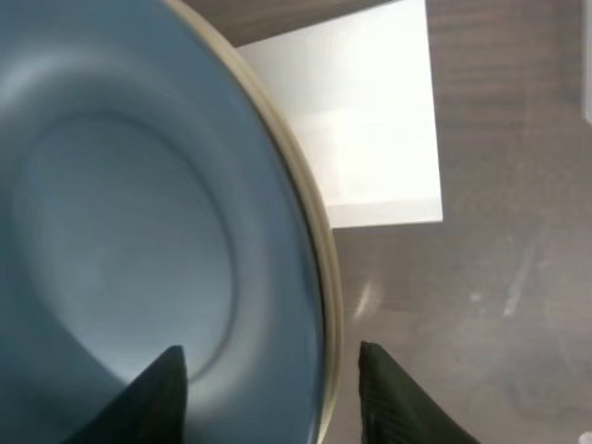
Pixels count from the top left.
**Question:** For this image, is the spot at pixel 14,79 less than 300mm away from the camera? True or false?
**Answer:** true

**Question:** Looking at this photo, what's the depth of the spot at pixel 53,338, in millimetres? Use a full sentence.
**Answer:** The estimated depth of the spot at pixel 53,338 from the camera is 183mm.

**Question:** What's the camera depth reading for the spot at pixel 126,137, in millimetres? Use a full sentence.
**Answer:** Measured from the camera, the spot at pixel 126,137 is 158mm away.

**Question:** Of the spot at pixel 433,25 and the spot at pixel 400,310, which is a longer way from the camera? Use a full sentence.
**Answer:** Ranking the spot at pixel 433,25 and the spot at pixel 400,310 by depth, the farther comes out as the spot at pixel 400,310.

